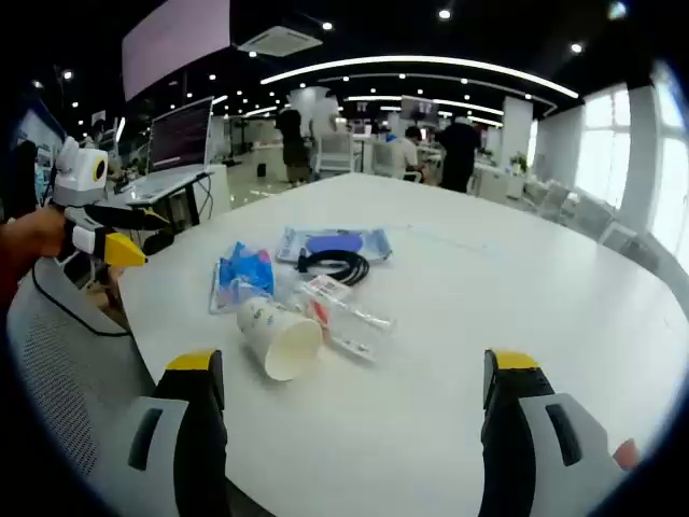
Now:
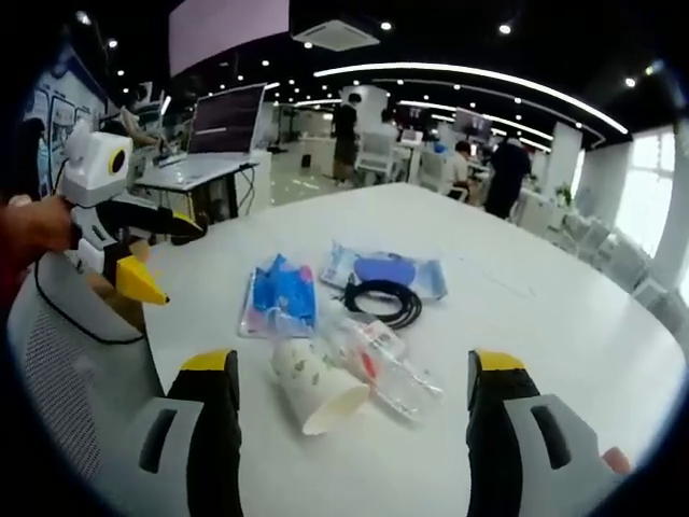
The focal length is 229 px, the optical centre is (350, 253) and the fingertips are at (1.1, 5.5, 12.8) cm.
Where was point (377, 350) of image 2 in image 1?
[323, 297]
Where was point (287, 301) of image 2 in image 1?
[248, 278]
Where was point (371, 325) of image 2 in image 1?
[318, 278]
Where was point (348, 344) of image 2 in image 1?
[302, 300]
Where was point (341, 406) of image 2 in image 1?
[296, 343]
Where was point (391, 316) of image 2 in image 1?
[339, 274]
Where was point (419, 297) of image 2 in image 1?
[366, 259]
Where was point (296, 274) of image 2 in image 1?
[255, 257]
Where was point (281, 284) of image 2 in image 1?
[242, 267]
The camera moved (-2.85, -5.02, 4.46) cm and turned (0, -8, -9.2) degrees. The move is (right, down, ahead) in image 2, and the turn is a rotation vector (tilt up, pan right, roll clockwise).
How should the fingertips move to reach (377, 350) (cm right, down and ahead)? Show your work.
Match in image 1: (323, 297)
Lens distortion: too large to triangulate
Depth by eye ≈ 21.0 cm
Right of the camera ≈ 2.7 cm
Down from the camera ≈ 9.6 cm
From the fingertips = (right, down, depth) − fingertips = (2.7, 9.6, 21.0) − (1.1, 5.5, 12.8) = (1.6, 4.1, 8.2) cm
If I closed now, would that point be between the fingertips? no
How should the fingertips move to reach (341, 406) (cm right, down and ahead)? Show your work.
Match in image 1: (296, 343)
Lens distortion: too large to triangulate
Depth by eye ≈ 16.2 cm
Right of the camera ≈ -0.7 cm
Down from the camera ≈ 13.0 cm
From the fingertips = (right, down, depth) − fingertips = (-0.7, 13.0, 16.2) − (1.1, 5.5, 12.8) = (-1.8, 7.5, 3.4) cm
If I closed now, would that point be between the fingertips? no
